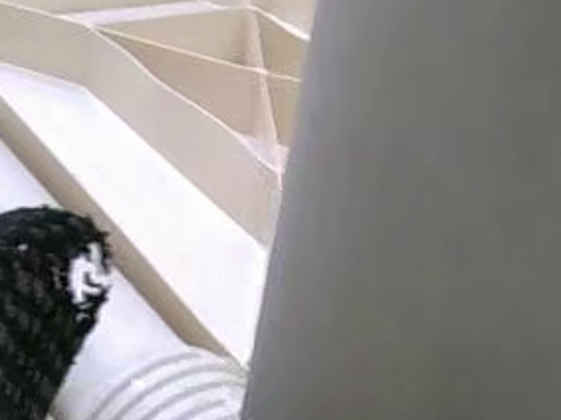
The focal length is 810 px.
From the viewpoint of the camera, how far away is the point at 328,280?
0.221 feet

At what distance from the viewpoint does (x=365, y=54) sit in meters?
0.06

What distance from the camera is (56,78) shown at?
15.75 inches

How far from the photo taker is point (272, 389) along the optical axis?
7.5 cm

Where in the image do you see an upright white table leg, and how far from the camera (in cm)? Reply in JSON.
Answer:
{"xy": [520, 141], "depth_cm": 5.6}

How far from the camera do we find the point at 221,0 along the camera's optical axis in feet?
1.79

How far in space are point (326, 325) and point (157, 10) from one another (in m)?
0.47

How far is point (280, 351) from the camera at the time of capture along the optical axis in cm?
7.3

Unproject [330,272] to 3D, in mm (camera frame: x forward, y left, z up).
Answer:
(67, -4, -5)

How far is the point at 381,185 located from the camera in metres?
0.06

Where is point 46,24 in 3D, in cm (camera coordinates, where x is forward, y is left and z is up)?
(39.4, 11.7, 9.2)

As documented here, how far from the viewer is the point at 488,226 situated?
0.06 meters

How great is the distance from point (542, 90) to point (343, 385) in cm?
2.9

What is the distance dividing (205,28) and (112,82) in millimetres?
104
